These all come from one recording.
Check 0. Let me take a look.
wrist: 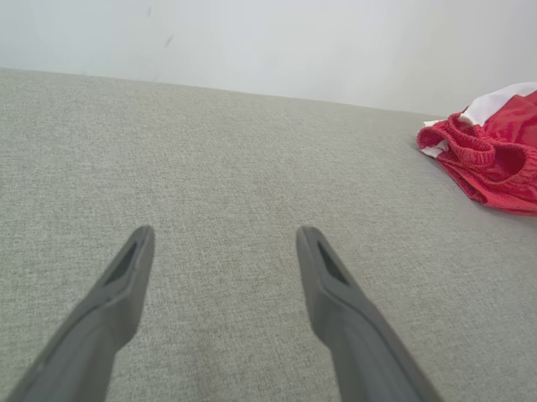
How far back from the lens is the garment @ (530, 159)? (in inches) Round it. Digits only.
14
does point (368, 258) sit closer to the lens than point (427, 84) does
yes
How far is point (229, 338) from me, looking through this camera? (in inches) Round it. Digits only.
6
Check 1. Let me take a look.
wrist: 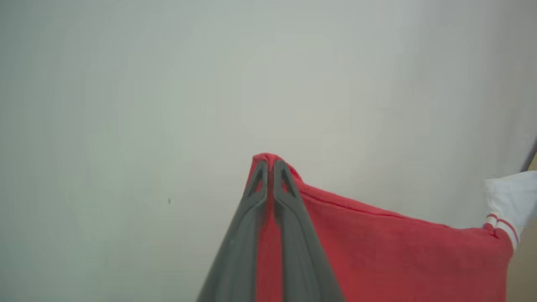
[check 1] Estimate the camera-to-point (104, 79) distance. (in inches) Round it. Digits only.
13
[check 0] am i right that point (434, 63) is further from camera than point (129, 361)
yes
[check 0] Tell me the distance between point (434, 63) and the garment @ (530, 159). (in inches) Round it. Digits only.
20
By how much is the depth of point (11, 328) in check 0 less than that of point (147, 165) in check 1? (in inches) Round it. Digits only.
9
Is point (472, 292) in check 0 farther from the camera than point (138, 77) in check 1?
no
